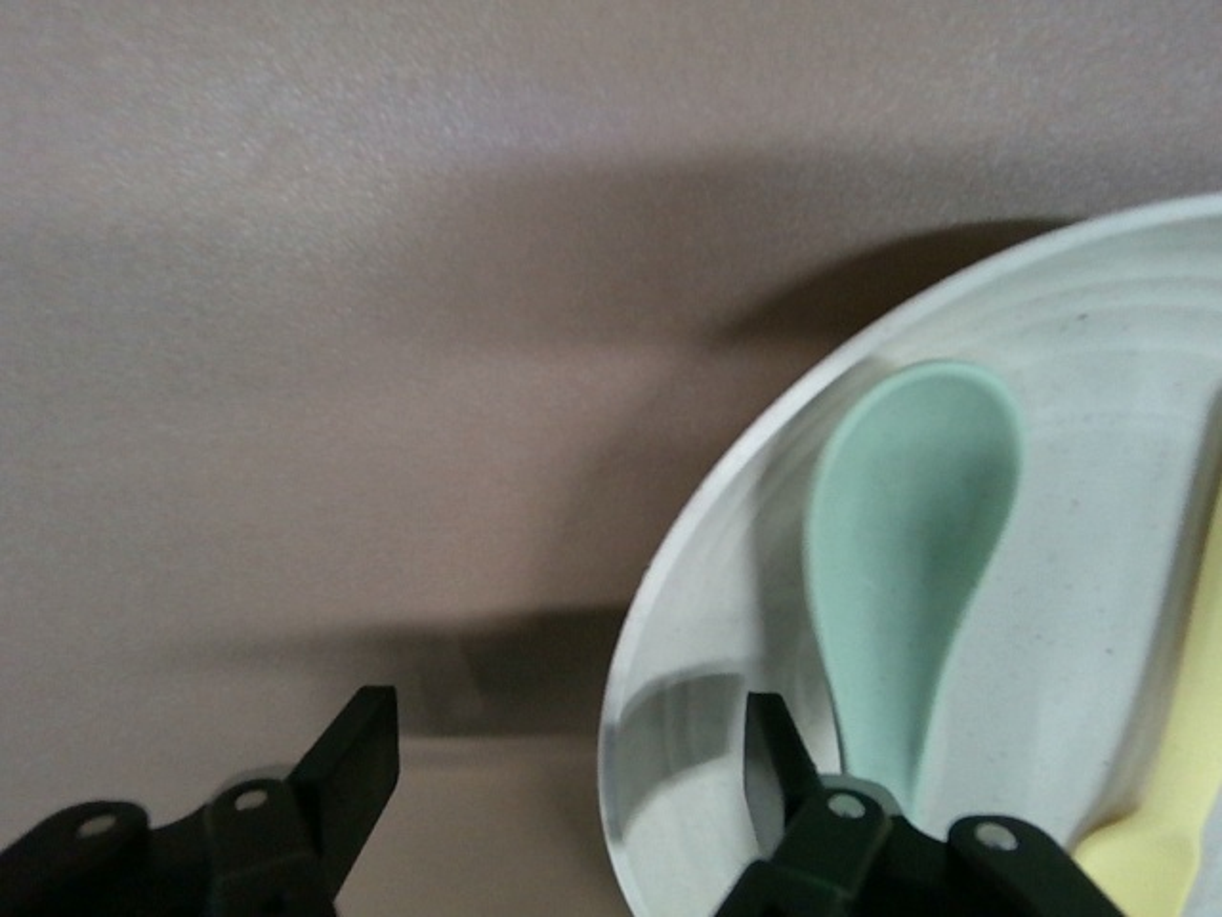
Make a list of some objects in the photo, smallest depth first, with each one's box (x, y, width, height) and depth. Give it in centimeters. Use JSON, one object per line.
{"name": "white plate", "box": [600, 195, 622, 722], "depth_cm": 13.4}
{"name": "green spoon", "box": [804, 361, 218, 451], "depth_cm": 13.8}
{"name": "yellow utensil", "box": [1073, 489, 149, 428], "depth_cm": 16.9}

